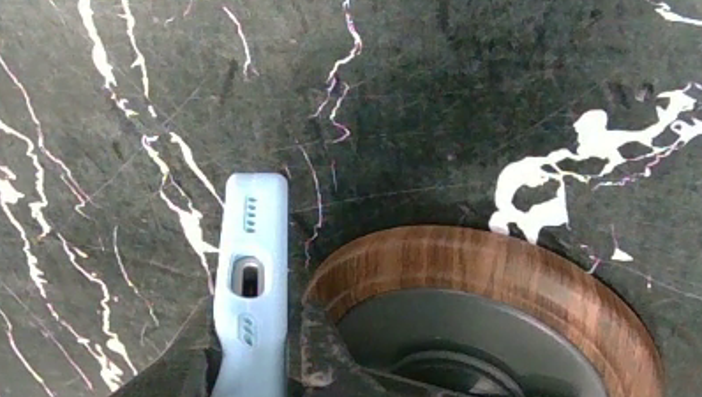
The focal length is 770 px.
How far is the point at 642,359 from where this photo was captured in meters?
0.176

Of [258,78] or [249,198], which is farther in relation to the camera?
[258,78]

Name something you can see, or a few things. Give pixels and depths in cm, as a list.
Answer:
- blue phone [253, 306]: 12.1 cm
- wooden stand [515, 295]: 17.2 cm

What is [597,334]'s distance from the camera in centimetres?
17.2

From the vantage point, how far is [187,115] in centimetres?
18.3

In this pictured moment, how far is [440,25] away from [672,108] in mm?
45

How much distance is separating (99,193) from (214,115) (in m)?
0.054

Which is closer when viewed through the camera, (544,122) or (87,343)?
(544,122)

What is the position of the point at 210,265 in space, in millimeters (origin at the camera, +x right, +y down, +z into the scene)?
(-40, 19, 216)

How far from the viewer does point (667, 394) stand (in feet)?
0.620

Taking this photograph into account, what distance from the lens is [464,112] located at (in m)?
0.157

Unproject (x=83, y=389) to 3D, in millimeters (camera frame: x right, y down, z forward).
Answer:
(-106, 75, 293)

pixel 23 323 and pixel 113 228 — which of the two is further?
pixel 23 323

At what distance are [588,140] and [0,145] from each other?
0.522ft

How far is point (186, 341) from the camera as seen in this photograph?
11.5 cm

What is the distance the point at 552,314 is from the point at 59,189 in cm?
14.0

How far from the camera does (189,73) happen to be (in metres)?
0.174

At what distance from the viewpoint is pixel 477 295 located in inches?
6.90
